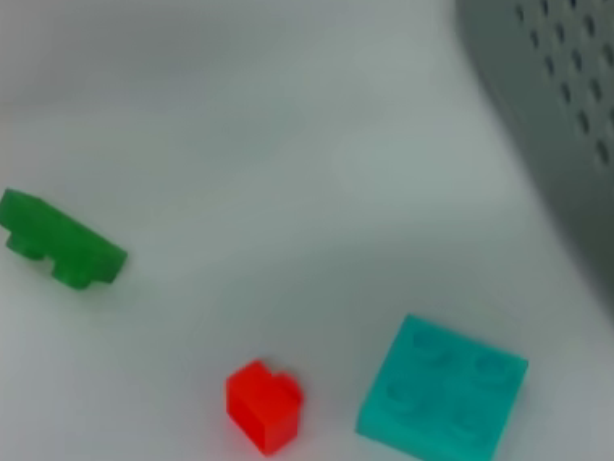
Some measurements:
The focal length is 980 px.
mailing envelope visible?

nope

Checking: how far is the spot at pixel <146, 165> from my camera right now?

0.281 m

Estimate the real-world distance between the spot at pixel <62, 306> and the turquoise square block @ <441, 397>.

0.099 m

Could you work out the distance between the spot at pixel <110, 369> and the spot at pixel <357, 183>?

0.089 m

